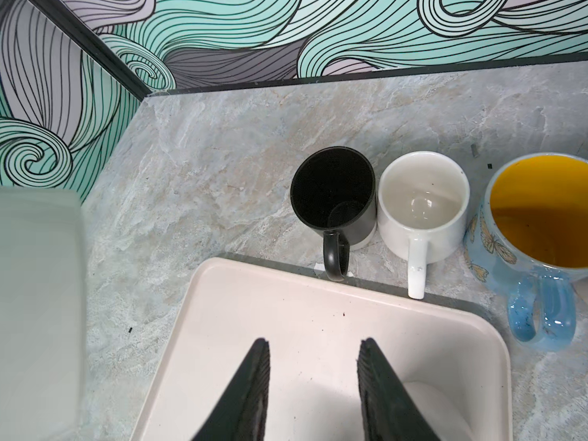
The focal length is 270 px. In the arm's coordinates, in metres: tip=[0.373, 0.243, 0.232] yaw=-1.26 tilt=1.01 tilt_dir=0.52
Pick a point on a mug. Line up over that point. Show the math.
Mug: pixel (552, 198)
Going straight down, the gripper lands at: (377, 357)
Offset right in the picture ≈ 0.170 m
Offset up in the picture ≈ 0.110 m
Picture right, in the arm's axes = (cos(yaw), sin(yaw)) = (cos(-1.26), sin(-1.26)) = (0.306, -0.952)
Picture up, in the arm's axes = (-sin(yaw), cos(yaw)) = (0.952, 0.306)
Move = offset right × picture right + offset up × picture up = 0.170 × (0.306, -0.952) + 0.110 × (0.952, 0.306) = (0.157, -0.128) m
Target = tip + move = (0.373, 0.243) + (0.157, -0.128) = (0.530, 0.115) m
Length of the move = √(0.157² + (-0.128)²) = 0.203 m
Lined up already (within 0.02 m)? 0.203 ≥ 0.02, so no
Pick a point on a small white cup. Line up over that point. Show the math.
Small white cup: pixel (434, 229)
Going straight down, the gripper lands at: (377, 357)
Offset right in the picture ≈ 0.069 m
Offset up in the picture ≈ 0.090 m
Picture right, in the arm's axes = (cos(yaw), sin(yaw)) = (cos(-1.26), sin(-1.26)) = (0.306, -0.952)
Picture up, in the arm's axes = (-sin(yaw), cos(yaw)) = (0.952, 0.306)
Move = offset right × picture right + offset up × picture up = 0.069 × (0.306, -0.952) + 0.090 × (0.952, 0.306) = (0.107, -0.038) m
Target = tip + move = (0.373, 0.243) + (0.107, -0.038) = (0.480, 0.205) m
Length of the move = √(0.107² + (-0.038)²) = 0.114 m
Lined up already (within 0.02 m)? 0.114 ≥ 0.02, so no
